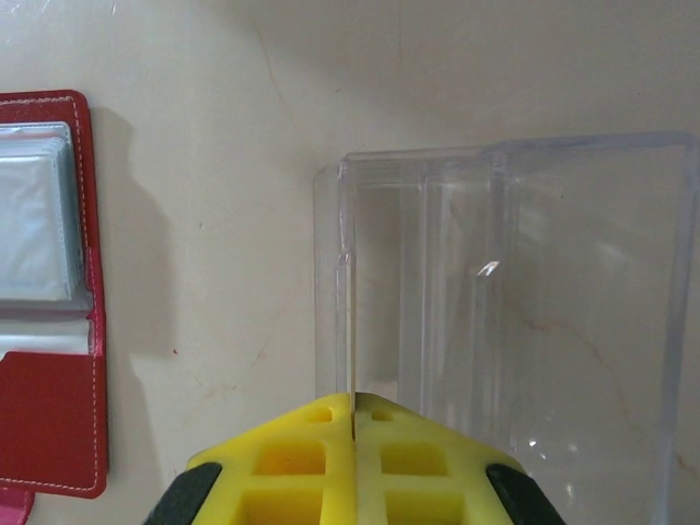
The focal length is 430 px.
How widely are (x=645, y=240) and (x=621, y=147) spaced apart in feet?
0.10

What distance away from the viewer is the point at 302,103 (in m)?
0.15

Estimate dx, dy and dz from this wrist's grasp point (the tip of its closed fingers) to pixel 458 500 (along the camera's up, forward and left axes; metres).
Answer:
(0.001, -0.036, -0.014)

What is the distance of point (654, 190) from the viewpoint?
13.0 centimetres

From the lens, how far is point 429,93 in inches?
5.44

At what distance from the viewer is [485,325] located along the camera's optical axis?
14.3 centimetres

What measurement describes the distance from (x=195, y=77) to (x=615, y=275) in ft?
0.51

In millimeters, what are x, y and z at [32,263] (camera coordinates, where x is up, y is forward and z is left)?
(0, 158, 117)

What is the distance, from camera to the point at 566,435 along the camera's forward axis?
0.467ft

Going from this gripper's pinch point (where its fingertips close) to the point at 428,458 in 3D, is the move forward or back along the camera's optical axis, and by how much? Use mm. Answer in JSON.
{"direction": "back", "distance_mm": 23}

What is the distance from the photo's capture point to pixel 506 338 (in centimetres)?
14.2

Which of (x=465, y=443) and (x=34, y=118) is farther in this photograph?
(x=34, y=118)

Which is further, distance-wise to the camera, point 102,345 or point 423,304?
point 102,345

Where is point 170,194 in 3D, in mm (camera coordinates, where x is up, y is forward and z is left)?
(25, 158, 66)

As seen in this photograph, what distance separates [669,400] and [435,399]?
0.07m

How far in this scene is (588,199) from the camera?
0.13 meters

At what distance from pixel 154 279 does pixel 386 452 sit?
0.12 m

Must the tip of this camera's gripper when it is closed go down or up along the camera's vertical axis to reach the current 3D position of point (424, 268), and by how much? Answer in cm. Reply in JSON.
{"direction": "up", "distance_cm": 3.2}

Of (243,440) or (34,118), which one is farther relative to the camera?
(34,118)

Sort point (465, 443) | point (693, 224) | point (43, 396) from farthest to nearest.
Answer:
point (43, 396) → point (693, 224) → point (465, 443)

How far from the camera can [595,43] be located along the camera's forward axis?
0.420 feet

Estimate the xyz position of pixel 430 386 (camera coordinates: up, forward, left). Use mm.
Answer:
(-43, 148, -28)

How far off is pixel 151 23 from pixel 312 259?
0.10 metres

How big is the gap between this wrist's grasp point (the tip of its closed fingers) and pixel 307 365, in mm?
64

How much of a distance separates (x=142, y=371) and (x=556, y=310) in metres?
0.15

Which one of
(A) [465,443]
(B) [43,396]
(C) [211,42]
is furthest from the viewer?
(B) [43,396]

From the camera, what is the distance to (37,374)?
0.563 ft
